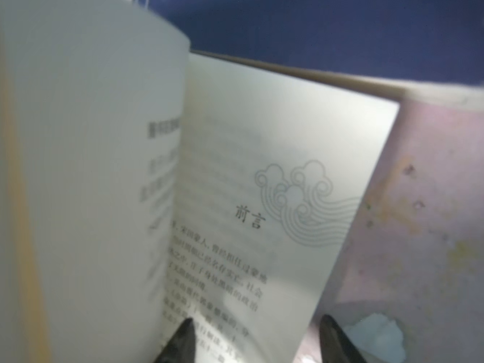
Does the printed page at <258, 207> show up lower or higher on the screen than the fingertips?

Higher

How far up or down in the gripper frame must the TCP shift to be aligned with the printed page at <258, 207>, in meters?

0.038 up

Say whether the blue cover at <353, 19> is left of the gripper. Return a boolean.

False

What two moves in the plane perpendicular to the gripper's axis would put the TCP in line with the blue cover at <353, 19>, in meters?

0.030 right, 0.096 up

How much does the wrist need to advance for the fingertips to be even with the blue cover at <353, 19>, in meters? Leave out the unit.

0.021

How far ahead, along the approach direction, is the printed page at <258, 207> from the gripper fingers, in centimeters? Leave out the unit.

1.8

